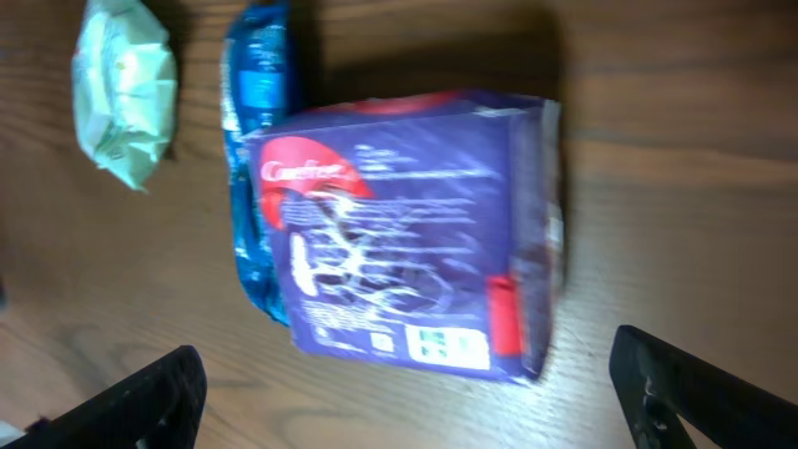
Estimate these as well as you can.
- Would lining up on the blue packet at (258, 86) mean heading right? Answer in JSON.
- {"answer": false}
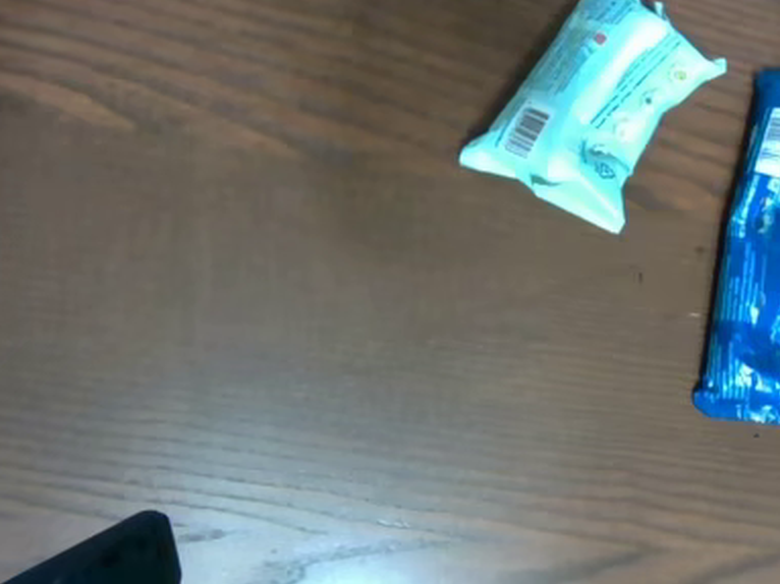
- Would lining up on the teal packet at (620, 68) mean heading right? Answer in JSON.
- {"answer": true}
